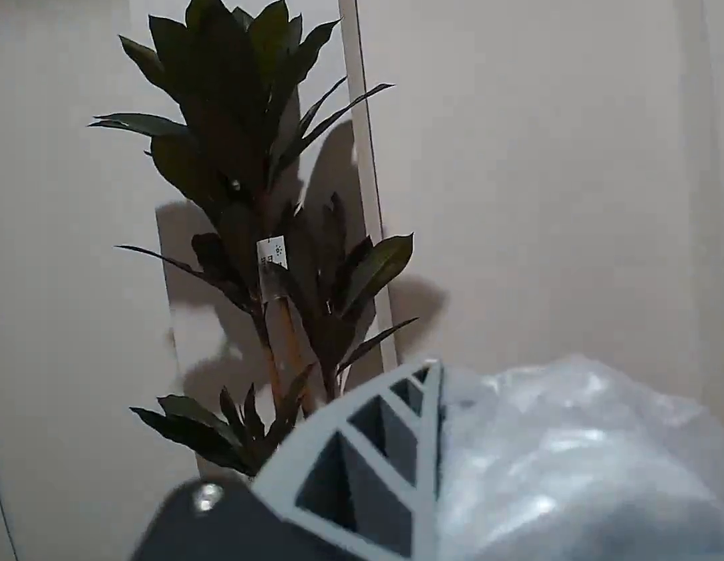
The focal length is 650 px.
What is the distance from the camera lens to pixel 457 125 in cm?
156.5

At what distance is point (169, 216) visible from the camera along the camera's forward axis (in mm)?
1552

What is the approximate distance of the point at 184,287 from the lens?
5.169ft

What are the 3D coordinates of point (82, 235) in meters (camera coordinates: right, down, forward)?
(-0.754, -0.112, 1.784)

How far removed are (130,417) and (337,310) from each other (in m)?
0.791

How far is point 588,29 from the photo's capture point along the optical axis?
1.450 metres

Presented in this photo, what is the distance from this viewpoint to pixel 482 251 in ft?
5.329

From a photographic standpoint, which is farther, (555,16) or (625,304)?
(625,304)

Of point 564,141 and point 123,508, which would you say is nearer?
point 564,141

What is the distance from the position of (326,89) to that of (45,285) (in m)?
1.000

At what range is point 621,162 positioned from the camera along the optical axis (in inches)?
59.31

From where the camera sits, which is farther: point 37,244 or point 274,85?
point 37,244

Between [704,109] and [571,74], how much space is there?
0.326 meters

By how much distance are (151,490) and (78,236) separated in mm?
738

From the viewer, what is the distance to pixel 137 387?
1848 mm

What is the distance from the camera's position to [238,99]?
1.184 metres

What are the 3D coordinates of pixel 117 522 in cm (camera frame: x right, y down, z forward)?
(-71.8, 71.0, 197.1)
